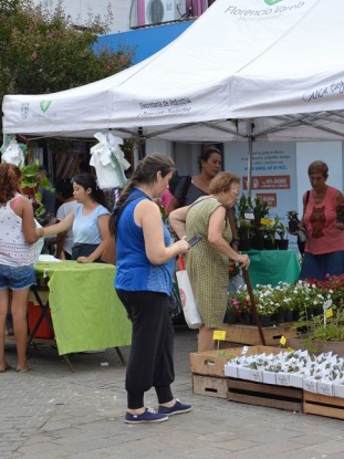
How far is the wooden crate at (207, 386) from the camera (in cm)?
782.0
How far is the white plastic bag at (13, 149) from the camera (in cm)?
1103.9
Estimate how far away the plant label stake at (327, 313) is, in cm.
840.6
